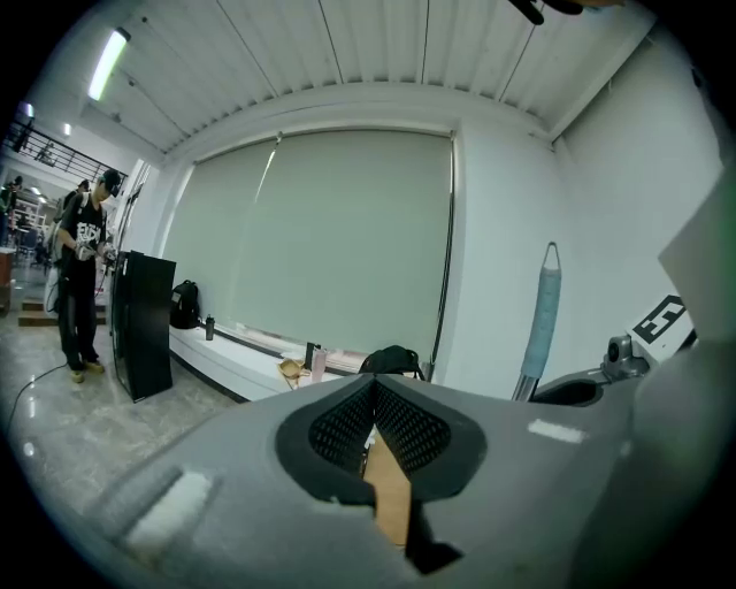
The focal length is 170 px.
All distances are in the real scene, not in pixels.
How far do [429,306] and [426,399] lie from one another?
3.782ft

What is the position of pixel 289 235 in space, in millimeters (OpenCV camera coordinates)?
(-644, -455, 1285)

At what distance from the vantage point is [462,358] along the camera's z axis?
2.955ft

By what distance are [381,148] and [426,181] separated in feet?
1.618

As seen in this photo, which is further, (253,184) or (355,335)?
(253,184)

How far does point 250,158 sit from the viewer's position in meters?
1.393

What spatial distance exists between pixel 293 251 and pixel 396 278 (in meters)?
0.810

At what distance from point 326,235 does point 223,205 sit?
1313 mm

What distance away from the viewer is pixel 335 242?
1.240 meters

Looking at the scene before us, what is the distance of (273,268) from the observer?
128.9 centimetres

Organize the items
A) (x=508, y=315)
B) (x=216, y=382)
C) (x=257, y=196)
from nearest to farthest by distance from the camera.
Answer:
(x=508, y=315) < (x=216, y=382) < (x=257, y=196)

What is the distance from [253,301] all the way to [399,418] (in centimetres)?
157.4

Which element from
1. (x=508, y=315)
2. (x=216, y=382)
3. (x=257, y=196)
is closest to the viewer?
(x=508, y=315)

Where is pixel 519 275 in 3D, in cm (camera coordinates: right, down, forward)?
(92.8, -10.2, 88.5)

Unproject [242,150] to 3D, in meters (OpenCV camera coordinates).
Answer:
(-1.497, -1.667, 1.420)

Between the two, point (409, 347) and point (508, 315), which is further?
point (409, 347)

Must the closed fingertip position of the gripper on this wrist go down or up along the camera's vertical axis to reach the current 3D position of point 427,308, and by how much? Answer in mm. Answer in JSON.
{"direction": "down", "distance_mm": 63}

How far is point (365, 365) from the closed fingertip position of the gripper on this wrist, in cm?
97.2

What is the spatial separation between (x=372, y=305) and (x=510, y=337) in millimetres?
915

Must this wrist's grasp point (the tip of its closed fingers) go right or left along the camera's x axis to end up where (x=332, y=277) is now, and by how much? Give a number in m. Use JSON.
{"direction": "left", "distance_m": 0.273}

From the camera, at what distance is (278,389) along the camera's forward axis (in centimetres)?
101.1

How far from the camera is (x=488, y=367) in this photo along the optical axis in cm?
88.0

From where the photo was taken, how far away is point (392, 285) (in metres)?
1.186

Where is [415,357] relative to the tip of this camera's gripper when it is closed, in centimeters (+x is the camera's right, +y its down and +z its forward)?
(26.6, 33.7, 87.5)

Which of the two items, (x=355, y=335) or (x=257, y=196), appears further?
(x=257, y=196)

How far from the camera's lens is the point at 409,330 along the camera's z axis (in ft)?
3.818

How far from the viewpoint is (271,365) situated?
1.174 metres
